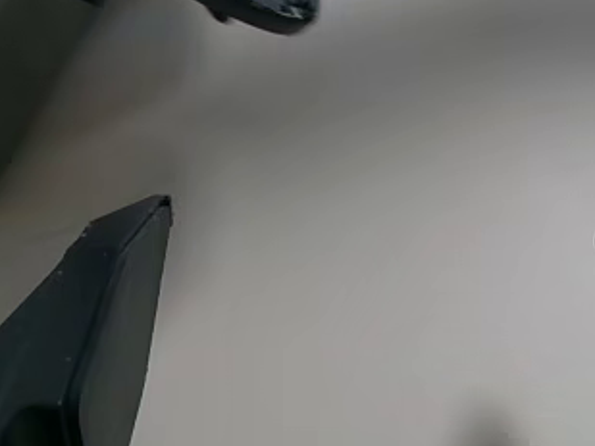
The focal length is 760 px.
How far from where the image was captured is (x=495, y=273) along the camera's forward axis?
0.542 ft

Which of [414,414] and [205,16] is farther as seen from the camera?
[205,16]

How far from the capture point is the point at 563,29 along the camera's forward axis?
0.23m

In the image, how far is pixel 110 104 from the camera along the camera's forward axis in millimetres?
199

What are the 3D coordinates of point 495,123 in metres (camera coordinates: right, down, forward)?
(0.052, -0.026, 0.199)

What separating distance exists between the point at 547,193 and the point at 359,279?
5.5 cm

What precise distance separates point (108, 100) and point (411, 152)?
0.08 m

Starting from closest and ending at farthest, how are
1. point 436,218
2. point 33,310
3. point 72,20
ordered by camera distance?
point 33,310, point 436,218, point 72,20

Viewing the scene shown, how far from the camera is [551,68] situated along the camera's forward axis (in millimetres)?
216

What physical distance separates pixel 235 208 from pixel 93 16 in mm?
86

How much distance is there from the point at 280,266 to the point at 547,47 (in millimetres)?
116

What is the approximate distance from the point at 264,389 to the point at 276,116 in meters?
0.08

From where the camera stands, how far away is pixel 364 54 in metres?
0.22

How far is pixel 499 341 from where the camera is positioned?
6.05 inches

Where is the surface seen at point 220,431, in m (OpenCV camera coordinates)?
(-0.014, 0.038, 0.139)

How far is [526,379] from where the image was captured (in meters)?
0.15

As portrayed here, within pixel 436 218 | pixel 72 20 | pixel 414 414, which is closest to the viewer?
pixel 414 414

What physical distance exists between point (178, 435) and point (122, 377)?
0.04m

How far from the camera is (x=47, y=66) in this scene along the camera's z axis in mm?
197

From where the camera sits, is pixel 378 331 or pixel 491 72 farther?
pixel 491 72

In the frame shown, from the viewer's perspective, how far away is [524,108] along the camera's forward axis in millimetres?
204

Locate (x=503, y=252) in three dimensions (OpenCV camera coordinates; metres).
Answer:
(0.046, 0.007, 0.170)

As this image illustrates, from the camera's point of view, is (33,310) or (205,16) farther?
(205,16)
